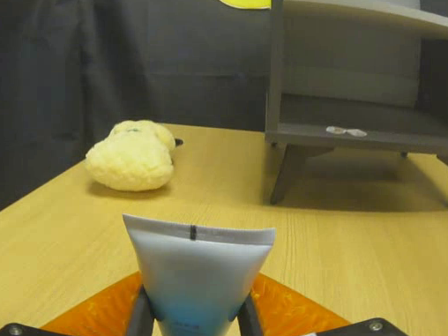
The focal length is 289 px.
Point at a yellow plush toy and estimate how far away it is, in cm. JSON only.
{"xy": [131, 159], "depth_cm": 41.7}
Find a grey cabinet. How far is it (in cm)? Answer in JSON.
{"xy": [377, 12], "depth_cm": 28.9}
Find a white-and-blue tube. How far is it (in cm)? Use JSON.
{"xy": [196, 281], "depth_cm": 9.3}
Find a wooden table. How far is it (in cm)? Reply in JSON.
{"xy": [377, 259], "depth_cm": 26.1}
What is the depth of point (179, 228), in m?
0.093
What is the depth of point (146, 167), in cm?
41.8
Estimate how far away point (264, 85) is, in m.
0.871
